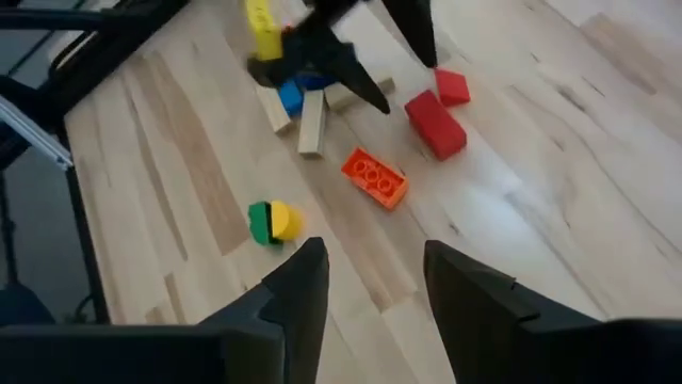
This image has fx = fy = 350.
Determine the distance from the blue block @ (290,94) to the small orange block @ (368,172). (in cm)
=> approx 15.0 cm
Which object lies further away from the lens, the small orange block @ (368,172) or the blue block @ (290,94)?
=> The blue block is more distant.
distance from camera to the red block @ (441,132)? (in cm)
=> Close to 32.2 cm.
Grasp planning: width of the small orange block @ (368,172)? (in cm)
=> Approximately 3.2 cm.
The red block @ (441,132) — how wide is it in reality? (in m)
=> About 0.032 m.
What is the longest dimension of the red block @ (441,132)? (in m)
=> Looks like 0.066 m.
